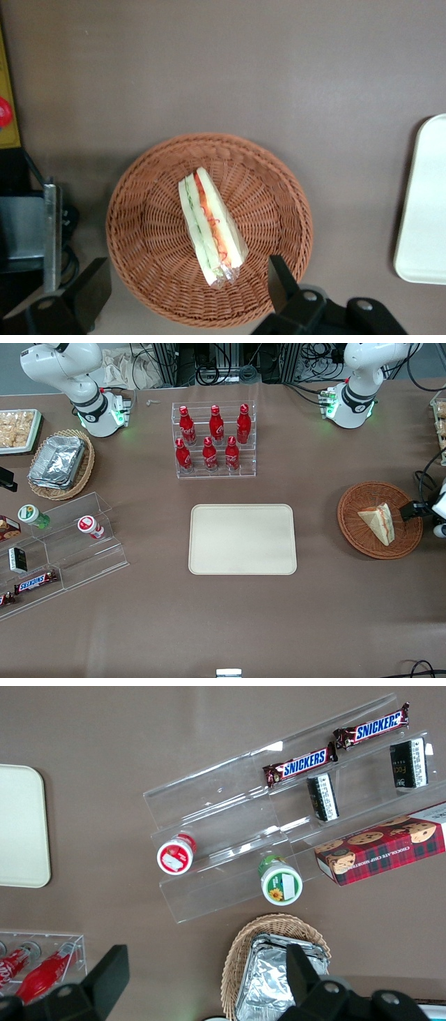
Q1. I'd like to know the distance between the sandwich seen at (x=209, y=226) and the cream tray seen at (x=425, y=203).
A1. About 33.6 cm, straight-line.

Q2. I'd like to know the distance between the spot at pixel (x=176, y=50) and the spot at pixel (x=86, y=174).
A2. About 23.7 cm, straight-line.

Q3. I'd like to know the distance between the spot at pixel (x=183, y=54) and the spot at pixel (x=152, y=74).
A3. About 5.4 cm, straight-line.

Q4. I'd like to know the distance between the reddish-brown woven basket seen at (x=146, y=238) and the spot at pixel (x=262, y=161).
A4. About 22.5 cm, straight-line.

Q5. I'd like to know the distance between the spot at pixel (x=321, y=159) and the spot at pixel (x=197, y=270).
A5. About 26.1 cm, straight-line.

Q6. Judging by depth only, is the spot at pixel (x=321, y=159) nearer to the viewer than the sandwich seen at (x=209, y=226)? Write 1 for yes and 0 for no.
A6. 0

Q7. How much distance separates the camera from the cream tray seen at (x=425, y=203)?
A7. That's 41.1 cm.

